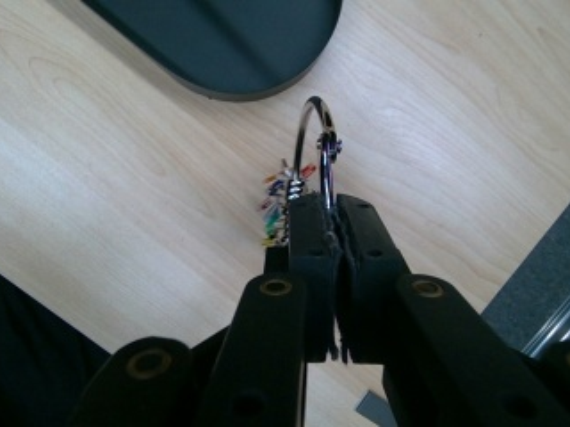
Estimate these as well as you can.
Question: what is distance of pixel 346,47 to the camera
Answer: Looks like 30.3 cm.

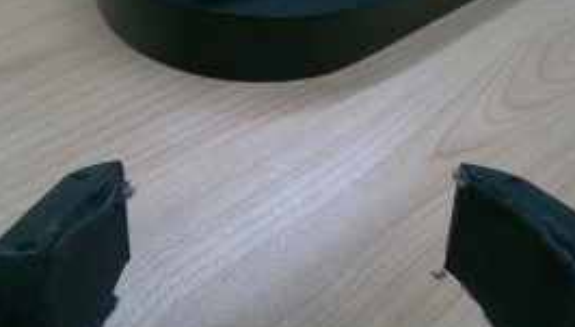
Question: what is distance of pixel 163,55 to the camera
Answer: Looks like 19.0 cm.

